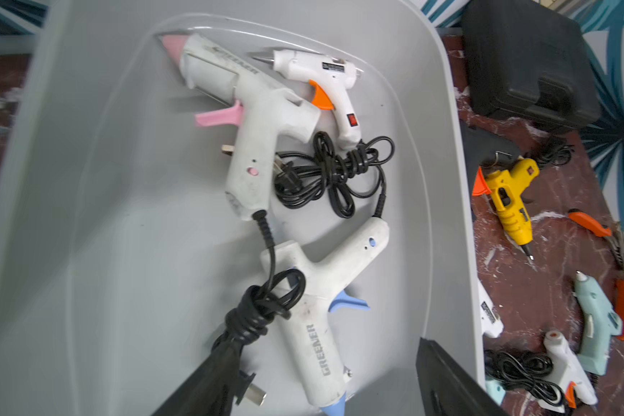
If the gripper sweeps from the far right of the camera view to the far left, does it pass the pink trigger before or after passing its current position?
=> after
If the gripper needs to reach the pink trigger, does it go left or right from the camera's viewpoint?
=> left
